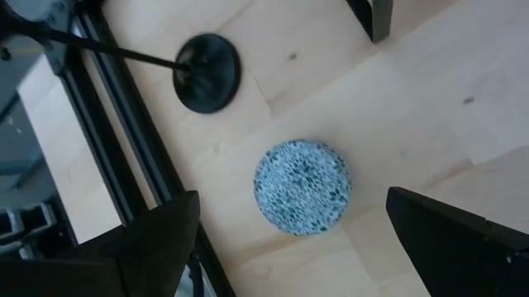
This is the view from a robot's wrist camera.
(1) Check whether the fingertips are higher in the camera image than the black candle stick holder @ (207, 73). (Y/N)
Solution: N.
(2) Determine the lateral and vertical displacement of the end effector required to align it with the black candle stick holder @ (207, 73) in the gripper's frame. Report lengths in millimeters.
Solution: Aligning the claw with the black candle stick holder @ (207, 73) in the end effector's frame takes 64mm left and 40mm up.
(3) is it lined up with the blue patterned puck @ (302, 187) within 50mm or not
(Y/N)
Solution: Y.
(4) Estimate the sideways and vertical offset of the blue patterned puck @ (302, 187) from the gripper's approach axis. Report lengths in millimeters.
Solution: Aligning the claw with the blue patterned puck @ (302, 187) in the gripper frame takes 13mm right and 29mm down.
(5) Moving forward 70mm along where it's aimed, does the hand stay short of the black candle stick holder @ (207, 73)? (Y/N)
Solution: Y.
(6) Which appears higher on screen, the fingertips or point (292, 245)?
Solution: The fingertips are higher in the 2D image.
